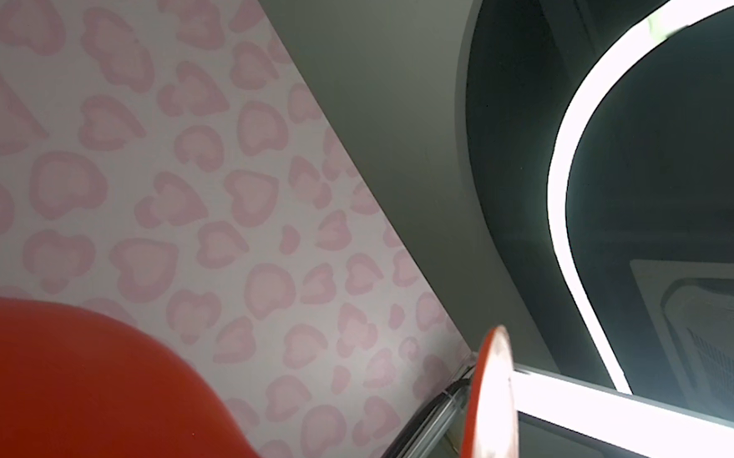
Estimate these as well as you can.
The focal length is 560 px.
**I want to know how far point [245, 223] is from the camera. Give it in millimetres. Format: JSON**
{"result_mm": 770}

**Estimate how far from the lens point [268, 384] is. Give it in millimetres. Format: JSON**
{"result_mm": 780}

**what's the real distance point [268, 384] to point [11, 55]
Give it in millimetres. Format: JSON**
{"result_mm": 451}

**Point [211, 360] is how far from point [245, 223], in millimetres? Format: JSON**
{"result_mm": 167}

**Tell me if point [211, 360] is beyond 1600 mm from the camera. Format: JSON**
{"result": false}

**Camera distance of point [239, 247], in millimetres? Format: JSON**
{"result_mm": 764}

